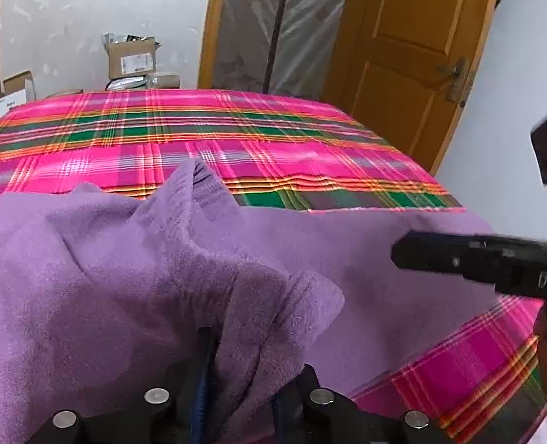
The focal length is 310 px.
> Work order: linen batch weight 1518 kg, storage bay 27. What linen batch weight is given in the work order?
The linen batch weight is 1518 kg.
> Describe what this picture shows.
A crumpled purple cloth lies on a surface covered in bright pink plaid fabric, with black gripper parts at the edges of the view and a brown door and some boxes in the background.
> Quick one: depth of pixel (69, 21) (metres)? Tell me briefly.
0.878 m or so.
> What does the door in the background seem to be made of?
The door seems to be made of wood.
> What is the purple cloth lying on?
The purple cloth is lying on a surface covered with plaid fabric.
> which one is more distant the plaid bed at (295, 139) or the purple garment at (106, 294)
Answer in a sentence.
The plaid bed is farther.
